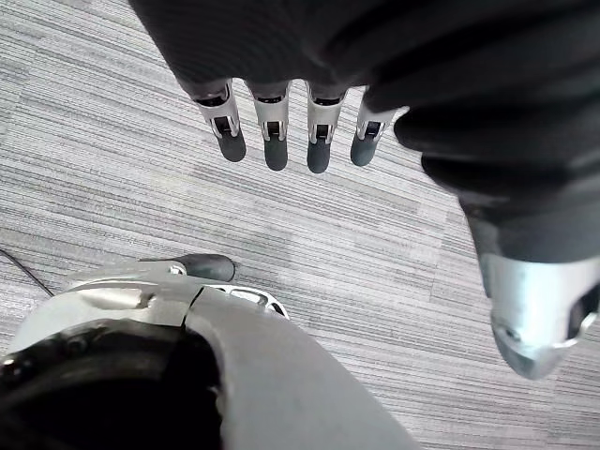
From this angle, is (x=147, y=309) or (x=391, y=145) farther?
(x=391, y=145)

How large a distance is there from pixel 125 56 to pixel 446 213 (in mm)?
779

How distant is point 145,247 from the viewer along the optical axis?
0.533 meters

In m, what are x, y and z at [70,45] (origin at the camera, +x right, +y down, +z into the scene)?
(-0.433, -0.343, 0.514)

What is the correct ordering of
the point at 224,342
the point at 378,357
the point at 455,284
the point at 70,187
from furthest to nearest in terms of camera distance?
1. the point at 455,284
2. the point at 378,357
3. the point at 70,187
4. the point at 224,342

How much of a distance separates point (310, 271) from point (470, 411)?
0.547 meters

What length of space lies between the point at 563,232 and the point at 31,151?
27.71 inches

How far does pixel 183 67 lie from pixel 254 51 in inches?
0.95

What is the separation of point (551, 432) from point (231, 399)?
3.587 ft

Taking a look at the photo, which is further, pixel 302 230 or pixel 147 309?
pixel 302 230

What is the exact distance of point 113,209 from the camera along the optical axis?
52.2cm

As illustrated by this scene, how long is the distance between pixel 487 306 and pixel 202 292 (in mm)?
806

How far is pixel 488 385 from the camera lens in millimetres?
739

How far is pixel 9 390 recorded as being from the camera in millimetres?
106

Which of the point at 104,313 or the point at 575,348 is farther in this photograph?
the point at 575,348

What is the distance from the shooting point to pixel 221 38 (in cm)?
6.8

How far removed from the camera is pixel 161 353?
0.439 feet

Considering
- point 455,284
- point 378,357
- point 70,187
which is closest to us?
point 70,187

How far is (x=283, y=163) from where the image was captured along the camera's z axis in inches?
7.00

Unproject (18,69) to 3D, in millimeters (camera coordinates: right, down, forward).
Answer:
(-511, -289, 492)

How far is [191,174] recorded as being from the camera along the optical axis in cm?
56.1

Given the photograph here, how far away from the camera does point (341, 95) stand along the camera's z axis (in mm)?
120

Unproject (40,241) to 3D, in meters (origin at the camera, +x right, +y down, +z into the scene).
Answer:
(-0.462, 0.013, 0.492)
